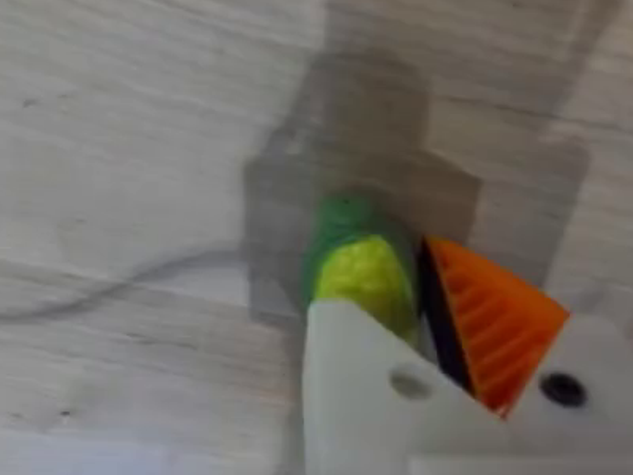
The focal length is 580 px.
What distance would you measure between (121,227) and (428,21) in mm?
111

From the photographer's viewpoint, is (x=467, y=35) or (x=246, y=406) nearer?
(x=467, y=35)

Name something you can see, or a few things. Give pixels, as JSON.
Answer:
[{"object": "holder", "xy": [367, 383]}]

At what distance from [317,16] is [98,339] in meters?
0.132

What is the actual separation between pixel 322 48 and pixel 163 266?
87 mm

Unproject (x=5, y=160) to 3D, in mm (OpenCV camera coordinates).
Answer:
(-93, -23, 169)

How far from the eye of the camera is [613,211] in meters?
0.201

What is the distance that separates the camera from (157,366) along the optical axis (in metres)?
0.211

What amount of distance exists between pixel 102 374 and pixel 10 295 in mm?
45

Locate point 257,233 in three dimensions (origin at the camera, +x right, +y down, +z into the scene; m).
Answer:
(-0.020, -0.001, 0.190)

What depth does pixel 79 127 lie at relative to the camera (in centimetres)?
16.6

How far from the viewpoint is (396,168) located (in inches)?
7.22

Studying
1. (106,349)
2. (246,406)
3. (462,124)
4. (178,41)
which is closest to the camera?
(178,41)

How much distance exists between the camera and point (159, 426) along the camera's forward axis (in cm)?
22.7

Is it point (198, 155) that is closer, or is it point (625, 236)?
point (198, 155)

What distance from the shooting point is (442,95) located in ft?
0.572

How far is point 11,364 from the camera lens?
0.203 meters

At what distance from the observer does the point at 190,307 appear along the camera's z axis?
0.200 meters
